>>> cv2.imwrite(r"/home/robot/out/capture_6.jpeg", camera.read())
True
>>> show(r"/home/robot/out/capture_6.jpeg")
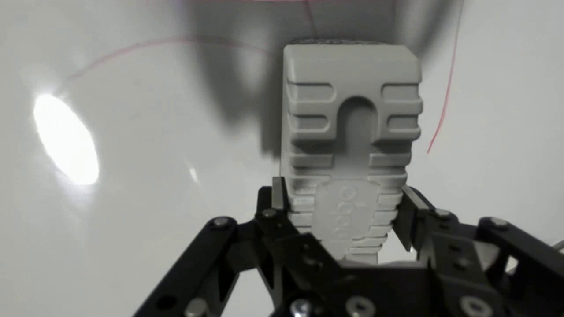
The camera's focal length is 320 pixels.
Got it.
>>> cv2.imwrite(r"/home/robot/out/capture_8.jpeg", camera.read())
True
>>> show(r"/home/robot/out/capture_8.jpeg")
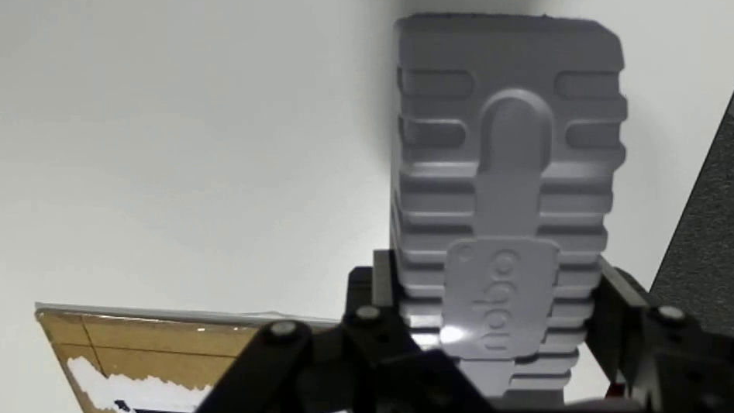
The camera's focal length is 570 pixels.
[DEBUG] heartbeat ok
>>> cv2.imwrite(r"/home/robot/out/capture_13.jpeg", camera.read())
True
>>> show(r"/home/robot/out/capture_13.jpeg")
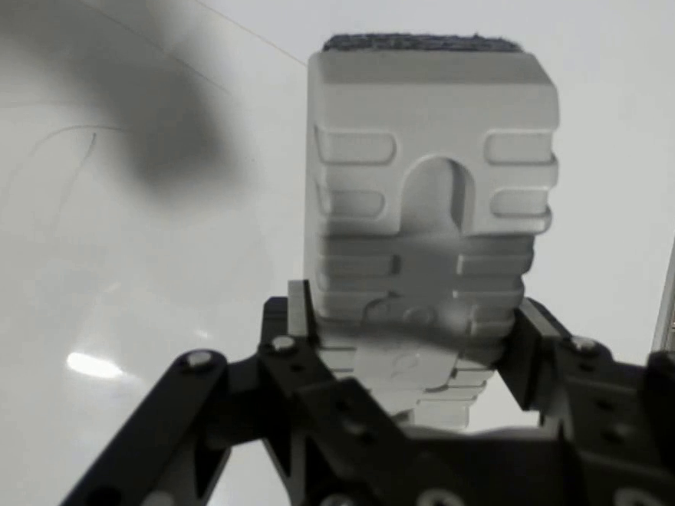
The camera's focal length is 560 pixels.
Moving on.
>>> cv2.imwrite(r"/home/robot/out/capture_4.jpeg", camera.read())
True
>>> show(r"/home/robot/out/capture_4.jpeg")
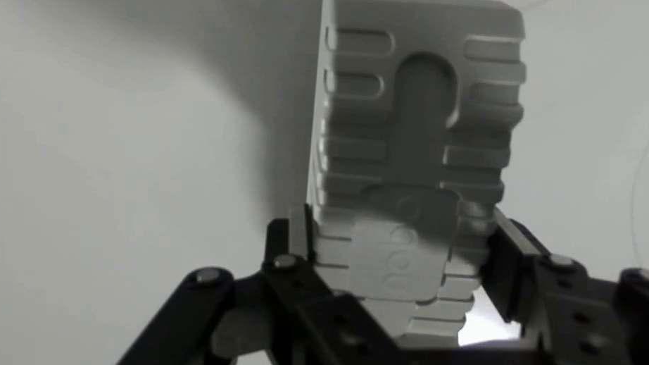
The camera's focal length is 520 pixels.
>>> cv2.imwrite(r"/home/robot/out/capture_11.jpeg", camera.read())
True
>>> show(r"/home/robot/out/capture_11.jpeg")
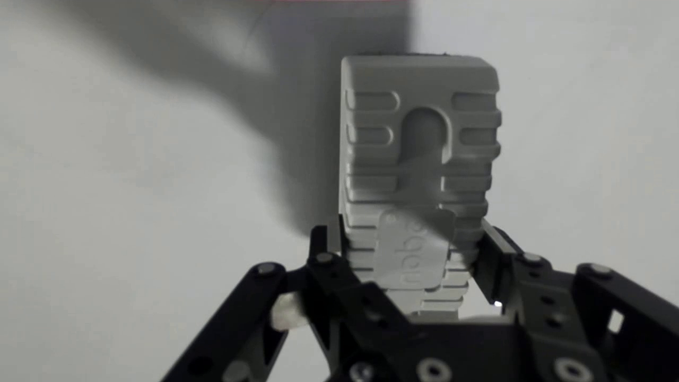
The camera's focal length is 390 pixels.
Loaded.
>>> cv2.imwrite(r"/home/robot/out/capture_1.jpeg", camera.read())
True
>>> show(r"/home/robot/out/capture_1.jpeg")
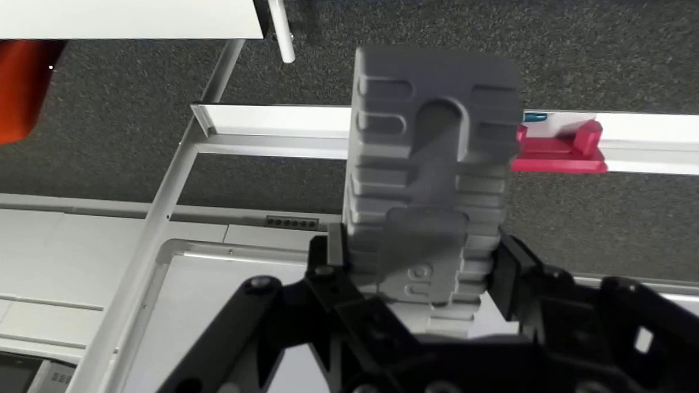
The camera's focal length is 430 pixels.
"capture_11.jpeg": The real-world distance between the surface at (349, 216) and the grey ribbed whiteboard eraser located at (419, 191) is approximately 1.1in.
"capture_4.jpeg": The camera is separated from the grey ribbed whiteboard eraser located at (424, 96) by 5.5in.
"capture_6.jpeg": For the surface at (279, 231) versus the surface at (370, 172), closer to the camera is the surface at (279, 231).
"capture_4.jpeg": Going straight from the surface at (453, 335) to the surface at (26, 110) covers 8.8in.
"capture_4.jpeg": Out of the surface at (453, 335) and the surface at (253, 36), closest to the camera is the surface at (453, 335).
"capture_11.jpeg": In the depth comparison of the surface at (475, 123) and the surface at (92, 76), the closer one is the surface at (475, 123).
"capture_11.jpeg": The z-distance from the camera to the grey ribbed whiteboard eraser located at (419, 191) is 5.6in.
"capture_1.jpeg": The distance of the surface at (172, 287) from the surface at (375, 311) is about 22.6in.
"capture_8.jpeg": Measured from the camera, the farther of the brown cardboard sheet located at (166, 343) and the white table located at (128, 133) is the brown cardboard sheet.
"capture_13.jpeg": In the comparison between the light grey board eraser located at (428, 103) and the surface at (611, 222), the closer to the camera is the light grey board eraser located at (428, 103).
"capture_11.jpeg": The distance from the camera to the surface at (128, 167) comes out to 8.1in.
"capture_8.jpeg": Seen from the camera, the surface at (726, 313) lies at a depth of 46.6in.
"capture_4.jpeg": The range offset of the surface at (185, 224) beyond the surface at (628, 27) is 1.6in.
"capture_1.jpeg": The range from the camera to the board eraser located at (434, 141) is 5.4in.
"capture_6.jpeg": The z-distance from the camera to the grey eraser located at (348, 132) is 5.5in.
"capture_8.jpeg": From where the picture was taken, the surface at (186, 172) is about 9.9in away.
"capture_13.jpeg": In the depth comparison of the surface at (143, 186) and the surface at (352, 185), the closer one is the surface at (352, 185).
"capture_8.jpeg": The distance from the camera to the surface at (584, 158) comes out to 5.2in.
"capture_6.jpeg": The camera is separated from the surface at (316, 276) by 3.4in.
